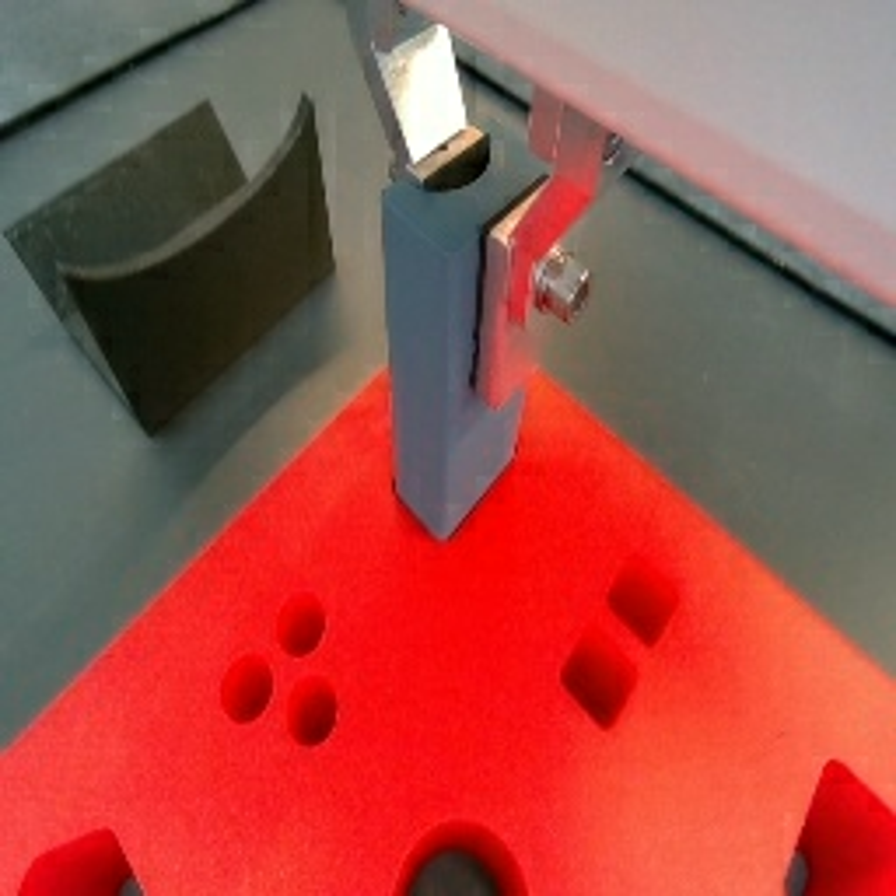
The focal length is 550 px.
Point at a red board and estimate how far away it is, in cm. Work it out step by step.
Pixel: (589, 687)
Opposite edges: (124, 636), (838, 636)
Span in the image = 838 − 124 = 714 px
True span ≈ 21.6 cm
Depth = focal length × true span ÷ span in the image = 550 × 21.6 ÷ 714 = 16.6 cm
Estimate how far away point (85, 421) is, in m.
0.258
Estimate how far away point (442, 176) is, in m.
0.128
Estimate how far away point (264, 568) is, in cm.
17.3
